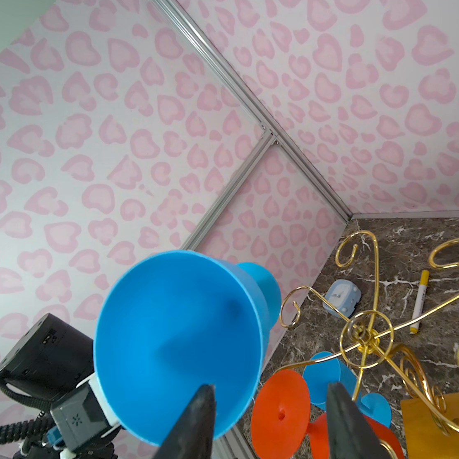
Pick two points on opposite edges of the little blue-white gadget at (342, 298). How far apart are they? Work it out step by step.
True span ~ 8.8 cm
Opposite edges: (328, 290), (355, 306)
Span in the image = sqrt((355 - 328)**2 + (306 - 290)**2) = 31 px
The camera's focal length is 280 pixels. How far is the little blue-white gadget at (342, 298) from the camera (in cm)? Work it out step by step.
Distance = focal length * true span / span in the image = 280 * 8.8 / 31 = 79.5 cm
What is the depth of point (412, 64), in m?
0.50
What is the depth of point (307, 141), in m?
0.85
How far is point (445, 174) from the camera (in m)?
0.64
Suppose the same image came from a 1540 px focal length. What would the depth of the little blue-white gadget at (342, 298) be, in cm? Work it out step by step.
Distance = focal length * true span / span in the image = 1540 * 8.8 / 31 = 437.2 cm
